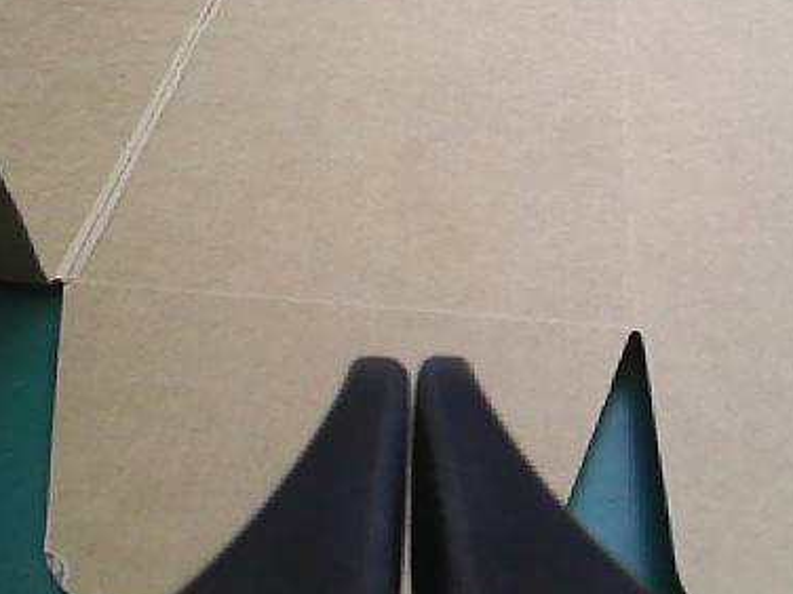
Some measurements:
Please say distance from gripper finger tip until the lid seen at (465, 102). (Unit: centimetres) No need to be exact.
30
